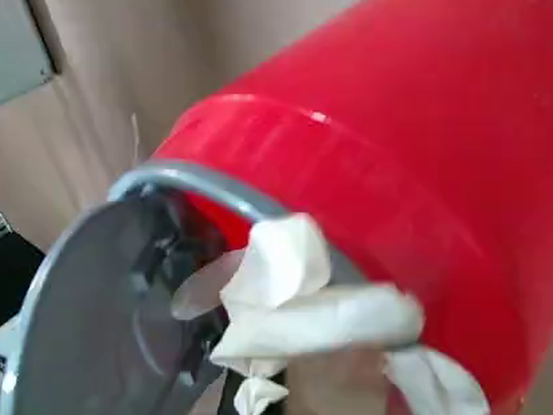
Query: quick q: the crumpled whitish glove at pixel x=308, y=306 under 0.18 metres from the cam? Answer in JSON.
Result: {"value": true}
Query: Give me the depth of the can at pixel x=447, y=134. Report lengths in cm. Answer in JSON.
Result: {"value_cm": 16.1}
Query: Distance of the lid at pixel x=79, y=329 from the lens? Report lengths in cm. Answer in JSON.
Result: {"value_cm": 16.6}
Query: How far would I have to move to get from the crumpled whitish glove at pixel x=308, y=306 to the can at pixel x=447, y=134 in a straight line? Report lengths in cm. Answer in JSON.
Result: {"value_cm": 7.2}
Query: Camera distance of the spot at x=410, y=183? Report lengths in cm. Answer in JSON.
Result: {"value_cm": 14.8}
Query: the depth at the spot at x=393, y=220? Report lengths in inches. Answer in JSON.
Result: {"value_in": 5.7}
